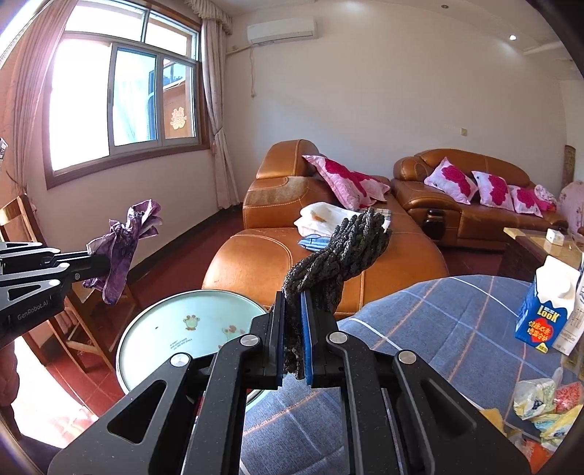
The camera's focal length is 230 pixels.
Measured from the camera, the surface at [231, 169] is 97.7 in away.
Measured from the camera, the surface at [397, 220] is 47.4 in away.
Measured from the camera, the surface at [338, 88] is 81.5 in away.
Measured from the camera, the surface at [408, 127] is 80.8 in away.
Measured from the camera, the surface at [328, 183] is 57.6 in away.
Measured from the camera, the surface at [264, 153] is 99.6 in away.
